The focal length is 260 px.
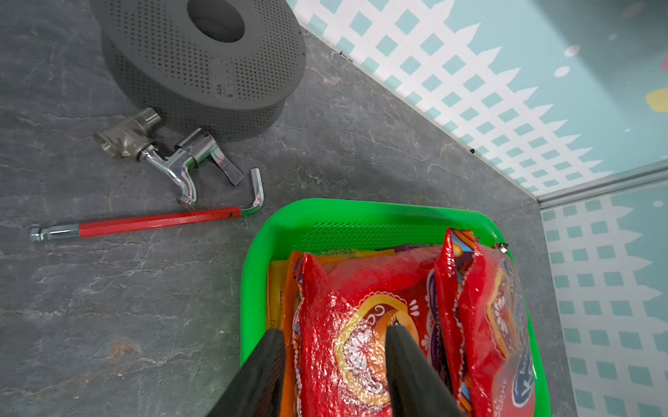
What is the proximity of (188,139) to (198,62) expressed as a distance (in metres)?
0.069

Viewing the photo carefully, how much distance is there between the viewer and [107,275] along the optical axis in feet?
0.714

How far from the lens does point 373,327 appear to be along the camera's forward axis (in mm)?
186

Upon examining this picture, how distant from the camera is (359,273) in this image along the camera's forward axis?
199 mm

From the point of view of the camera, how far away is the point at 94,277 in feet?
0.701

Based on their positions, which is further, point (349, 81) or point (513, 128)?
point (513, 128)

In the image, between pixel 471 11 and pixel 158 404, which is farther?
pixel 471 11

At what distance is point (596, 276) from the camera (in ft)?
2.157

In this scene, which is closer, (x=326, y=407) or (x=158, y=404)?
(x=326, y=407)

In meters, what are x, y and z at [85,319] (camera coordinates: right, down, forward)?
(-0.194, 0.081, 0.205)

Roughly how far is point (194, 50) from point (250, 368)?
269 millimetres

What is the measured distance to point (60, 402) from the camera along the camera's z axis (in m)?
0.189

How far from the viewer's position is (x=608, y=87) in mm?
471

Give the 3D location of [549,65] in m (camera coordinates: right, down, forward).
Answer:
(0.381, -0.239, 0.455)

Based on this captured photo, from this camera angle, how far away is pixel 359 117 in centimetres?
43.6

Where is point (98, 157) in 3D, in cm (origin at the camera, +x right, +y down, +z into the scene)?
(-21.6, -4.4, 23.5)

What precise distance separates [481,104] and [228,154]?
0.521m

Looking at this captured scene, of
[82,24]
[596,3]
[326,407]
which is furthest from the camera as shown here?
[596,3]

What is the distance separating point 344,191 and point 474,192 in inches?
13.50

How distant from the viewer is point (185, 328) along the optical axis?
9.36 inches

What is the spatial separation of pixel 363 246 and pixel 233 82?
0.209 metres

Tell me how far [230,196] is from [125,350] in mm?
151

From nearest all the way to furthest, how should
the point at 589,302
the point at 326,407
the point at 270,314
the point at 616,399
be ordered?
the point at 326,407
the point at 270,314
the point at 616,399
the point at 589,302
